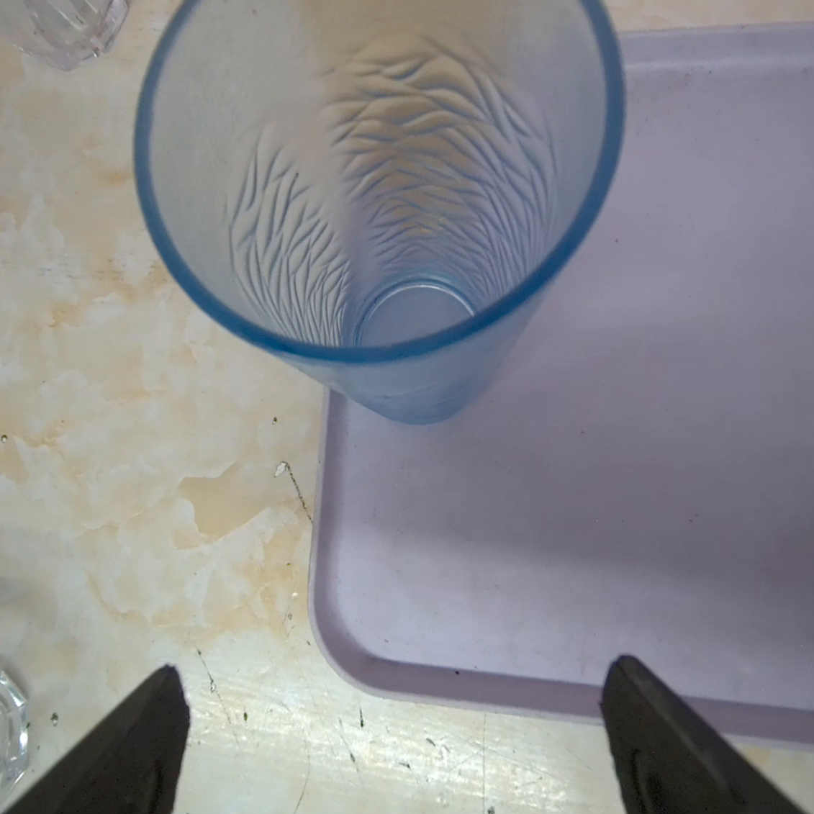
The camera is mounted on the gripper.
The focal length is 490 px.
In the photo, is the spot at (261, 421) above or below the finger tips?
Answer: above
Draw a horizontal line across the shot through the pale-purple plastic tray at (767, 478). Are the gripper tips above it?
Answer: no
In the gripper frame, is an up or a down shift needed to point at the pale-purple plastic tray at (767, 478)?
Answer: down
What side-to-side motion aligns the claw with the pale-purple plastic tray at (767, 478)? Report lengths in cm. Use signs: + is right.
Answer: 15.1
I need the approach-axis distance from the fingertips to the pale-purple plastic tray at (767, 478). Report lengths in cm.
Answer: 9.8
